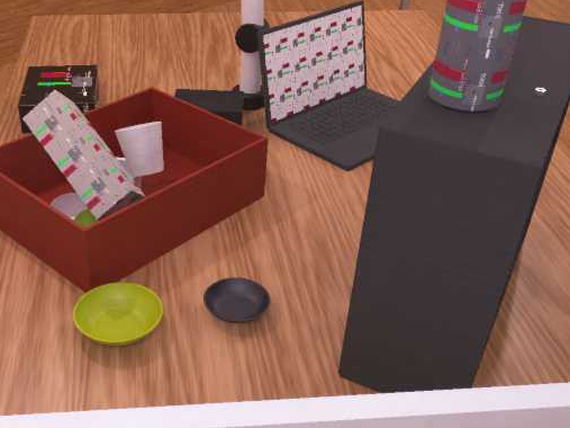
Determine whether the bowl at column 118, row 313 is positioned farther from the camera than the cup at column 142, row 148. no
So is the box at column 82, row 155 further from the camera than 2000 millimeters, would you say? no
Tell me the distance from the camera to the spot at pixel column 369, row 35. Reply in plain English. 2056 millimeters.
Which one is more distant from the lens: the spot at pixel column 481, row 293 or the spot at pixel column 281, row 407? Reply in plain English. The spot at pixel column 481, row 293.
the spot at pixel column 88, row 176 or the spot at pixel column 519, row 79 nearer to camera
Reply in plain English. That's the spot at pixel column 519, row 79.
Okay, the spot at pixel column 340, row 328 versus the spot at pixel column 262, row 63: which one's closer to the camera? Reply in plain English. The spot at pixel column 340, row 328 is nearer the lens.
